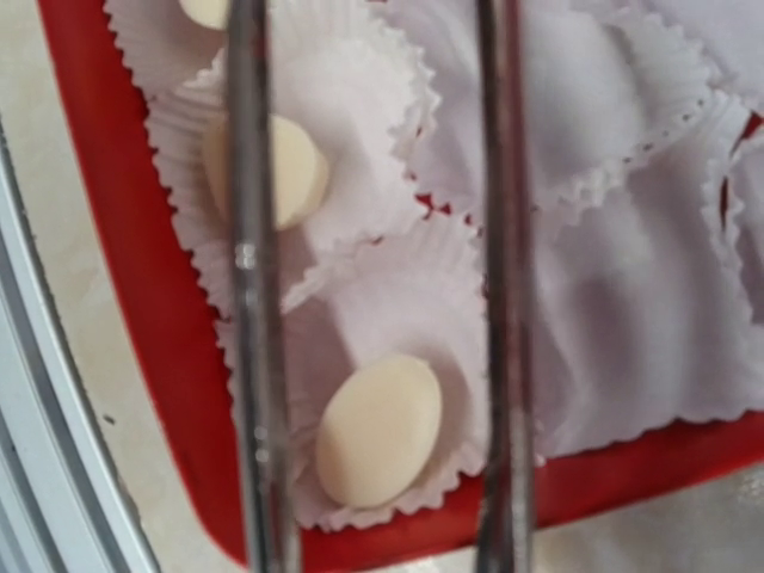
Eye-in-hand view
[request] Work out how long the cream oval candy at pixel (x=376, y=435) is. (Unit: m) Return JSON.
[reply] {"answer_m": 0.040}
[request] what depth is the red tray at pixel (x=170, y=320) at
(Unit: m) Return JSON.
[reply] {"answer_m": 0.130}
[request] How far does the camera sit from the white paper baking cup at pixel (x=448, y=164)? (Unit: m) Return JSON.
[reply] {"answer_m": 0.137}
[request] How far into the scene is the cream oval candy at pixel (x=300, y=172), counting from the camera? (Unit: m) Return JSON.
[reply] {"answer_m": 0.146}
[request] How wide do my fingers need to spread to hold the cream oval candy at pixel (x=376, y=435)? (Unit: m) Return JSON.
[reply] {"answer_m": 0.027}
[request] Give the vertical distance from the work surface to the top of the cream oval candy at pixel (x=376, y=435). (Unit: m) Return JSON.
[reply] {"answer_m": 0.025}
